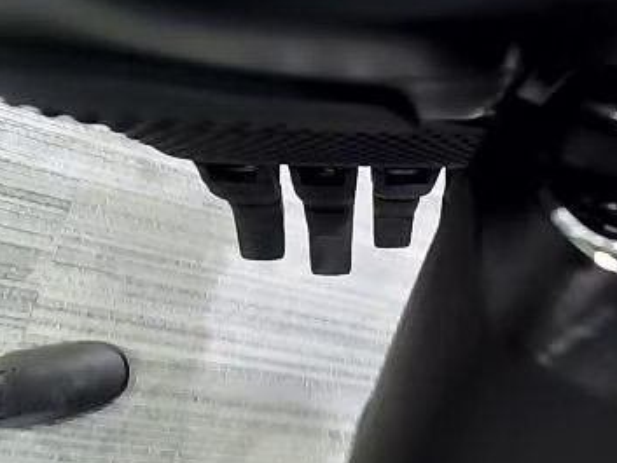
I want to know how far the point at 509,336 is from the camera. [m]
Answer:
0.069
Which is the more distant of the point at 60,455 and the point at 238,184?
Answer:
point at 60,455
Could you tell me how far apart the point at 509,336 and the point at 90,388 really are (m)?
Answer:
0.527
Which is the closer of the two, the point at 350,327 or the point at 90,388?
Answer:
point at 90,388
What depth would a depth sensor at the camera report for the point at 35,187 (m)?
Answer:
0.614
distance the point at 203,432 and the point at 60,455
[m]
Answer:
0.134
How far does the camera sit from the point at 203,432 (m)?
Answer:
0.617
